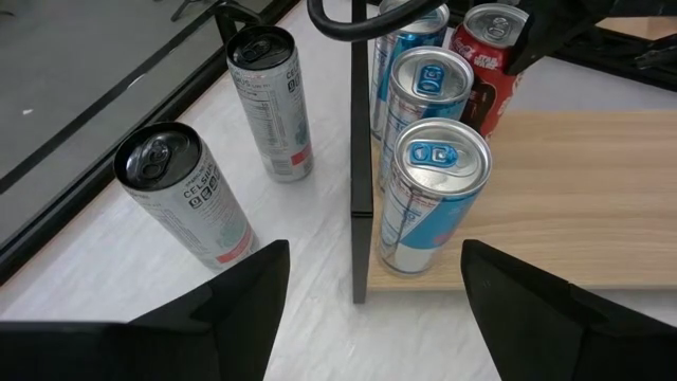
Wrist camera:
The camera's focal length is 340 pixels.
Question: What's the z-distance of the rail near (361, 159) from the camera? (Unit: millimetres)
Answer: 180 mm.

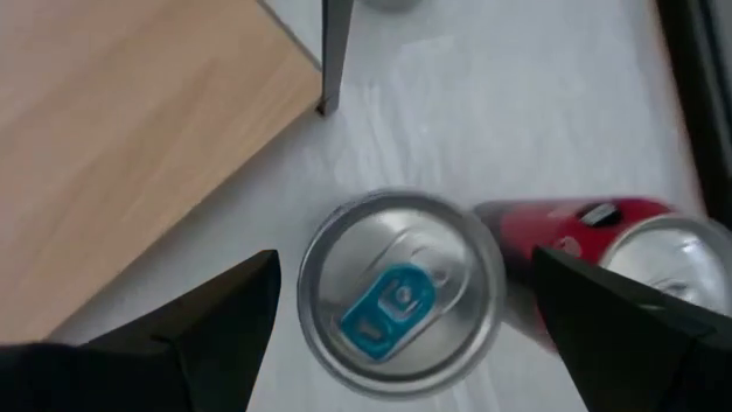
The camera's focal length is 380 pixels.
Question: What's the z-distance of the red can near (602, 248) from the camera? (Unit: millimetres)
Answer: 115 mm.

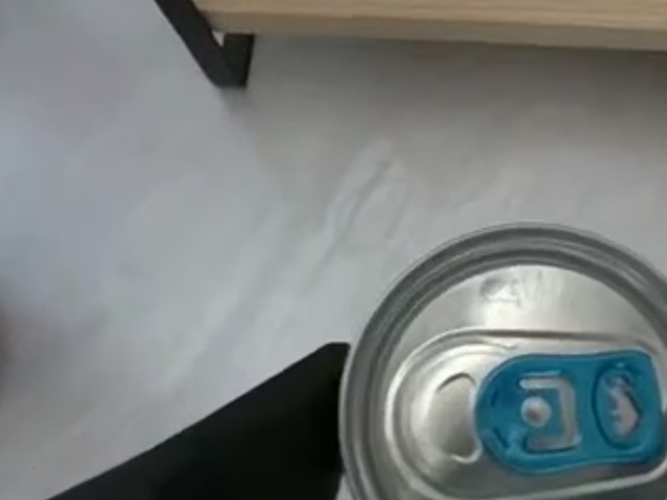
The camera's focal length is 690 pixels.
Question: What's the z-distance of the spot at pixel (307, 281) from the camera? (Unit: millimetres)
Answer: 238 mm.

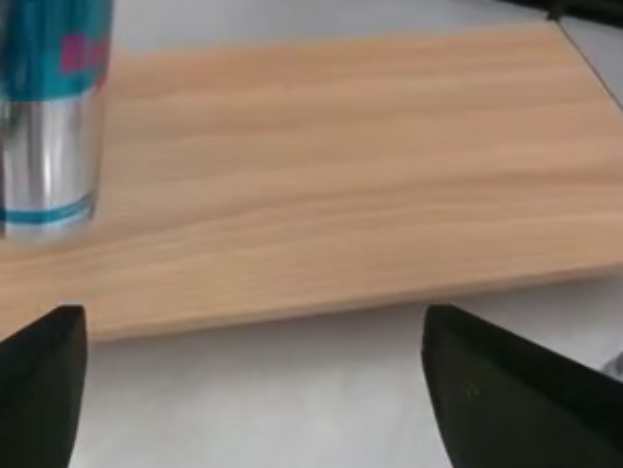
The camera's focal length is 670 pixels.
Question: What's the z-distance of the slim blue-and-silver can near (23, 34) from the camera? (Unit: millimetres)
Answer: 180 mm.

